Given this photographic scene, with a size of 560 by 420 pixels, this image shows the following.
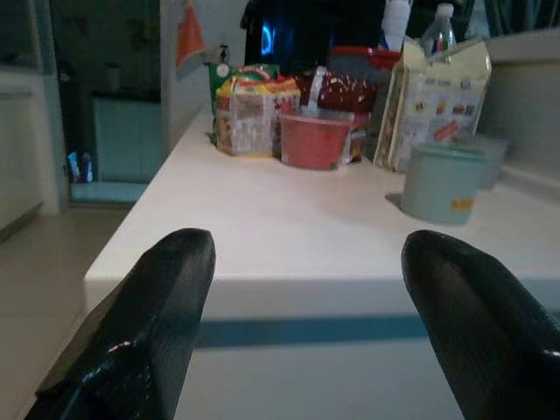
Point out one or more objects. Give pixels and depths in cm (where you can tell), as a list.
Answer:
- red bowl (313, 140)
- pale green mug (443, 183): 37.8 cm
- white table (289, 236): 32.0 cm

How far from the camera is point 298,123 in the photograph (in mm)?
566

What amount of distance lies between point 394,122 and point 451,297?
60.3 centimetres

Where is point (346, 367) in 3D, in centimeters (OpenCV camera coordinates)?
(5.4, 13.9, 31.0)

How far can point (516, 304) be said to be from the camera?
2.52 inches

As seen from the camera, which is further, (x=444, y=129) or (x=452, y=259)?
(x=444, y=129)

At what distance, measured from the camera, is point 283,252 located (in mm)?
290

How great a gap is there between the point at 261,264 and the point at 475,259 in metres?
0.200

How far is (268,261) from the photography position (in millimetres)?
272

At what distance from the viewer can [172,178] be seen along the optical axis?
18.00 inches

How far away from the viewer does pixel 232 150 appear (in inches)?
24.72

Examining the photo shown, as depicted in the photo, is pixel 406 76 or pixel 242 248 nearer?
pixel 242 248

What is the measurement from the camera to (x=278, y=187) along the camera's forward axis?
471 millimetres

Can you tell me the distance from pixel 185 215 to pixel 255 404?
18.0cm

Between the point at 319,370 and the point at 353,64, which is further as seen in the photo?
the point at 353,64

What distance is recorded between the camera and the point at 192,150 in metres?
0.645

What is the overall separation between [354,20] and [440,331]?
0.836 meters

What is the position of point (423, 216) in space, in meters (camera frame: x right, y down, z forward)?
(0.157, 0.009, 0.399)
